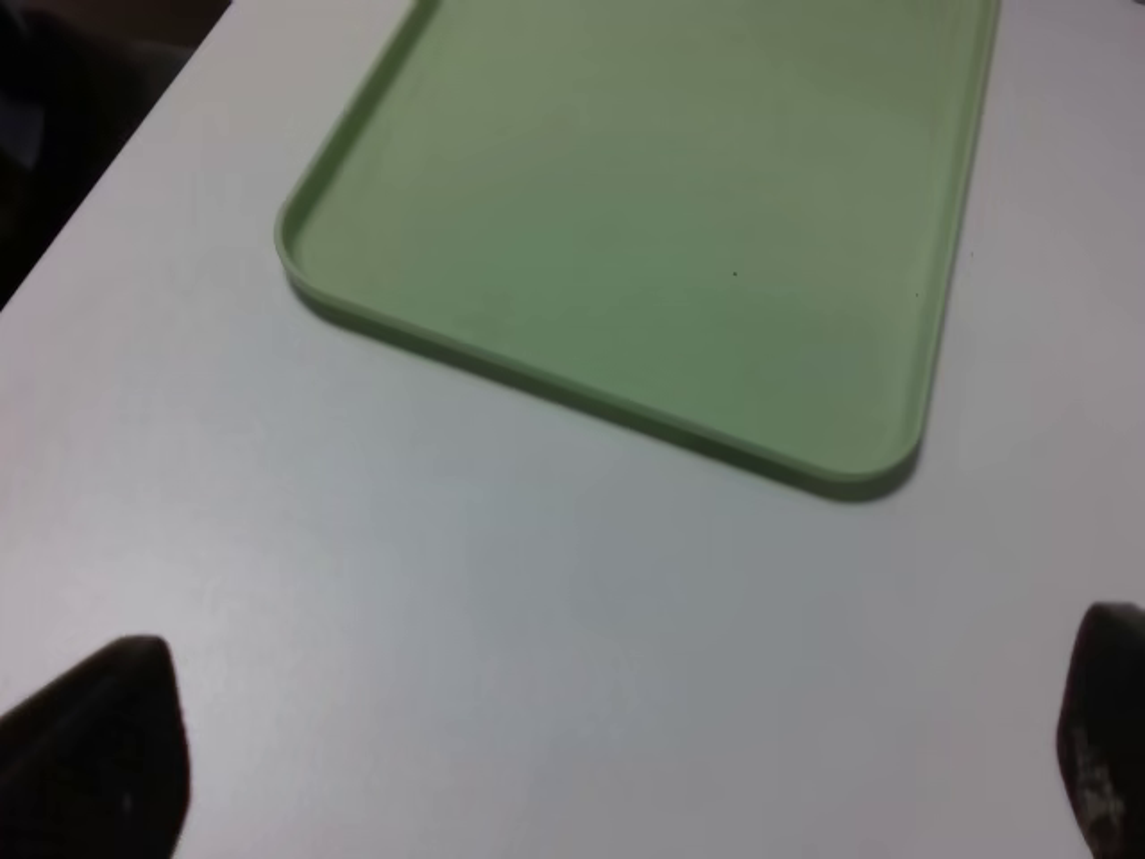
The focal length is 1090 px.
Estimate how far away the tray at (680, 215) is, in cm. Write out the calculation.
True span ≈ 26.4 cm
Opposite edges: (328, 143), (955, 256)
Span in the image = √((955 - 328)² + (256 - 143)²) = 637 px
Depth = focal length × true span / span in the image = 1090 × 26.4 / 637 = 45.2 cm
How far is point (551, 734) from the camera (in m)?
0.35
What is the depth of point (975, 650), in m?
0.38
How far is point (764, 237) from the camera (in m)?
0.46
